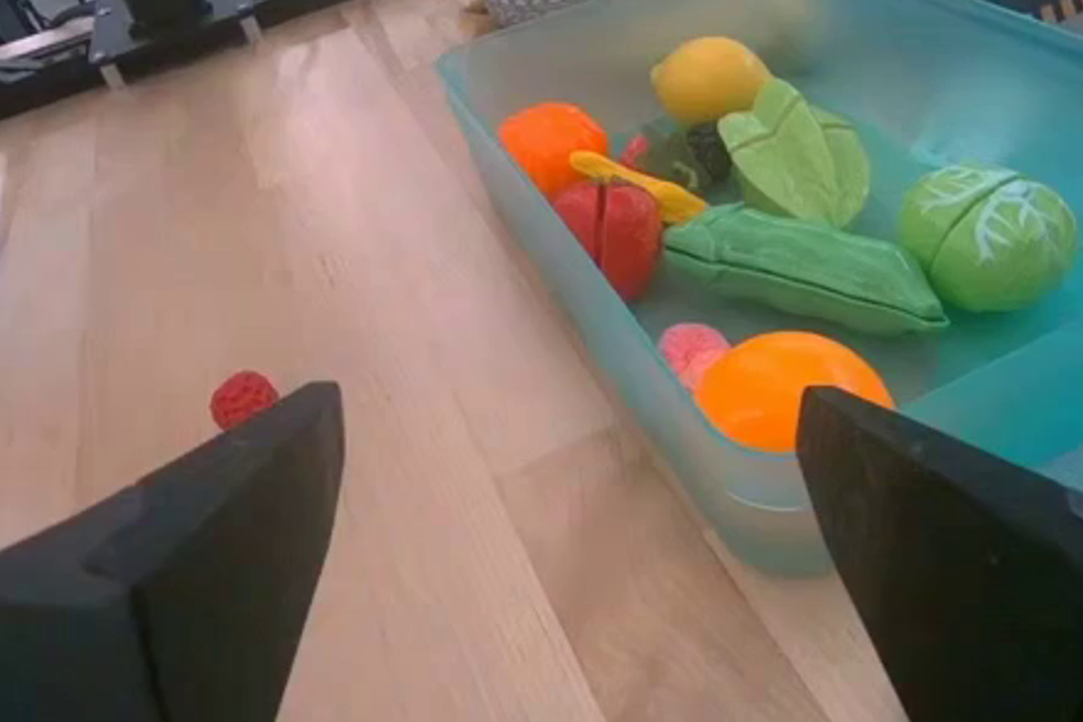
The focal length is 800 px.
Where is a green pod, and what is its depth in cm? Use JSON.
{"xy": [821, 273], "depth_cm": 26.5}
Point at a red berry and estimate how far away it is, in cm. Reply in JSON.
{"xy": [239, 386], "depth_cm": 29.0}
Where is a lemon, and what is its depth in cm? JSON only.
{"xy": [708, 79], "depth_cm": 35.7}
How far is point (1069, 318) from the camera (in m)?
0.261
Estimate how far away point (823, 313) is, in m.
0.270
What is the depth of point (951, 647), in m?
0.077
